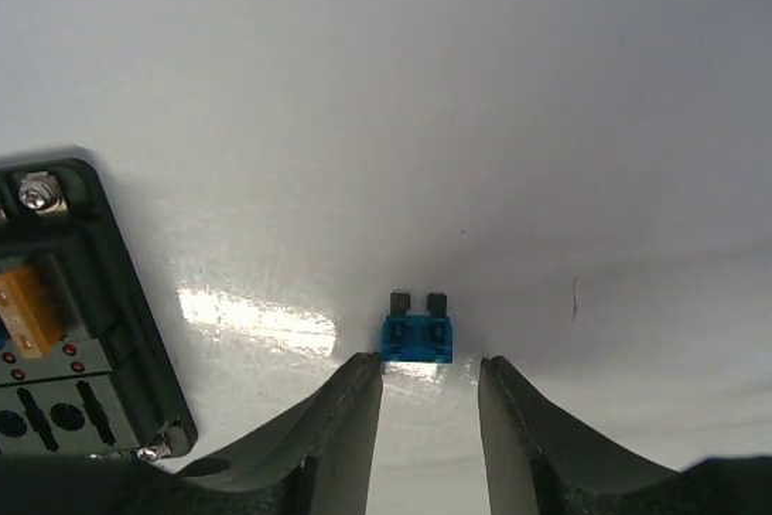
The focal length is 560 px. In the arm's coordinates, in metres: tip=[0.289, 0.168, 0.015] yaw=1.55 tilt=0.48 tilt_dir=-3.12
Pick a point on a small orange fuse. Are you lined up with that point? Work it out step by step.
Small orange fuse: pixel (21, 302)
Where the gripper would land: (418, 366)
Error right in the image ≈ -0.085 m
Error up in the image ≈ 0.028 m
Image right, in the arm's axes = (cos(yaw), sin(yaw)) = (cos(1.55), sin(1.55)) = (0.021, 1.000)
Image up, in the arm's axes = (-sin(yaw), cos(yaw)) = (-1.000, 0.021)
Move = error right × image right + error up × image up = -0.085 × (0.021, 1.000) + 0.028 × (-1.000, 0.021) = (-0.030, -0.084) m
New position = tip + move = (0.289, 0.168) + (-0.030, -0.084) = (0.259, 0.084) m
Distance to move = √((-0.030)² + (-0.084)²) = 0.089 m
Lined up (within 0.02 m)? 0.089 ≥ 0.02, so no
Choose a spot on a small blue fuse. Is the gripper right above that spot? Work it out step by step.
Small blue fuse: pixel (412, 337)
Where the gripper would land: (418, 366)
Error right in the image ≈ -0.001 m
Error up in the image ≈ 0.008 m
Image right, in the arm's axes = (cos(yaw), sin(yaw)) = (cos(1.55), sin(1.55)) = (0.021, 1.000)
Image up, in the arm's axes = (-sin(yaw), cos(yaw)) = (-1.000, 0.021)
Move = error right × image right + error up × image up = -0.001 × (0.021, 1.000) + 0.008 × (-1.000, 0.021) = (-0.008, -0.001) m
New position = tip + move = (0.289, 0.168) + (-0.008, -0.001) = (0.281, 0.167) m
Distance to move = √((-0.008)² + (-0.001)²) = 0.008 m
Lined up (within 0.02 m)? 0.008 < 0.02, so yes
